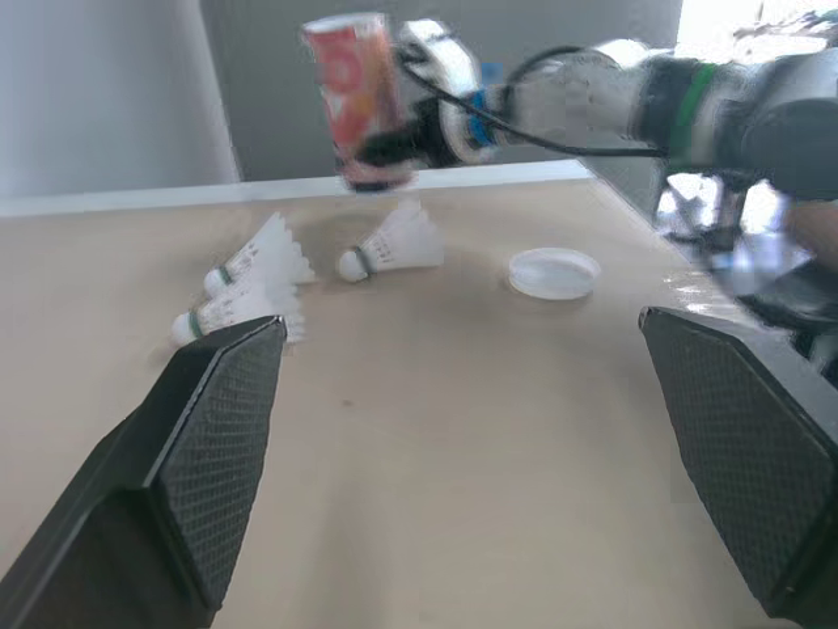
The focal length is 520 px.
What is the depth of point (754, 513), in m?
0.068
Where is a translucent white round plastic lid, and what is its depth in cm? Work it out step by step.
Pixel: (545, 274)
Edge pixels: (510, 273), (599, 273)
Apparent size = 599 - 510 = 89 px
Real size ~ 6.7 cm
Distance from the camera = focal length * real size / apparent size = 520 * 6.7 / 89 = 39.1 cm
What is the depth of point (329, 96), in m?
0.432
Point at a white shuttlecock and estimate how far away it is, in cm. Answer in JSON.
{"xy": [406, 241], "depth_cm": 40.5}
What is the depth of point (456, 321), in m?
0.344
